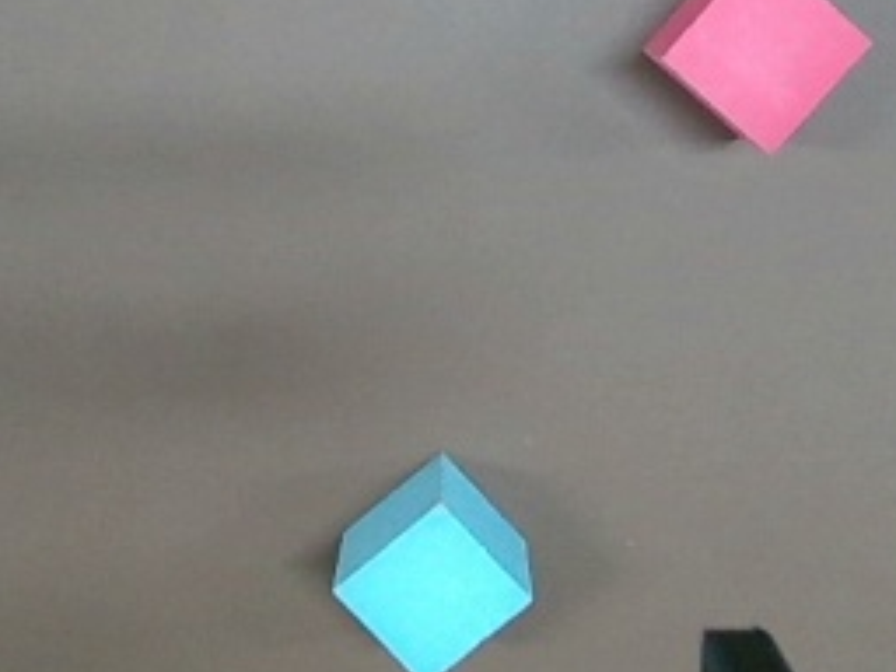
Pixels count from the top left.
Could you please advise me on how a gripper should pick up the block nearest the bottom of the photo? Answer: Turn the gripper to line up with two opposite flat sides of the block, then close it gently and lift straight up.
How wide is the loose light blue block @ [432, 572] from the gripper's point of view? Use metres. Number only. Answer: 0.077
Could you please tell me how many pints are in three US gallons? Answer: 24 US pints.
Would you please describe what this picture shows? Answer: Seen from above, a light blue cube and a pink cube rest apart on a plain greyish-brown surface, with a dark object poking in at the bottom edge.
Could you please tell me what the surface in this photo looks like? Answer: A plain, smooth, greyish-brown surface.
